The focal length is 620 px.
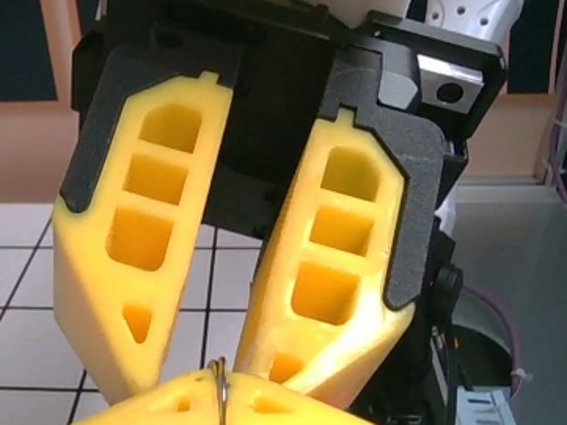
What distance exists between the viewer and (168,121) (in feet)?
0.407

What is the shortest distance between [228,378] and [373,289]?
36 millimetres

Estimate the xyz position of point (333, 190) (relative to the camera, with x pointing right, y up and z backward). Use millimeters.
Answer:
(10, 5, -132)

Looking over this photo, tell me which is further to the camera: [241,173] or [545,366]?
[545,366]

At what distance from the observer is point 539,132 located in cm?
78.3

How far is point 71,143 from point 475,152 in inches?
20.05

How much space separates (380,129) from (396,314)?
3.8 centimetres

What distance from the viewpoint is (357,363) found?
109mm

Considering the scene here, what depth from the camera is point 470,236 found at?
703 mm

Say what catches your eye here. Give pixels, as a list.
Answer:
- keyring (220,377)

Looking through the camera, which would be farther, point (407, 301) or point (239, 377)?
point (407, 301)

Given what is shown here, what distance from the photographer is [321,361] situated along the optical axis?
106mm

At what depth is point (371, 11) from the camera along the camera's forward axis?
0.148 metres

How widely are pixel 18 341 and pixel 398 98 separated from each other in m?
0.514

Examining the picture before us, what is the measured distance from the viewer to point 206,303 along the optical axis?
60.1 cm

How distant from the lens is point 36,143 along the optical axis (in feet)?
2.540

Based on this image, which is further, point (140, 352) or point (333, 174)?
point (333, 174)

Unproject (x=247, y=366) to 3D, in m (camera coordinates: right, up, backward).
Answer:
(-0.006, -0.025, -0.105)
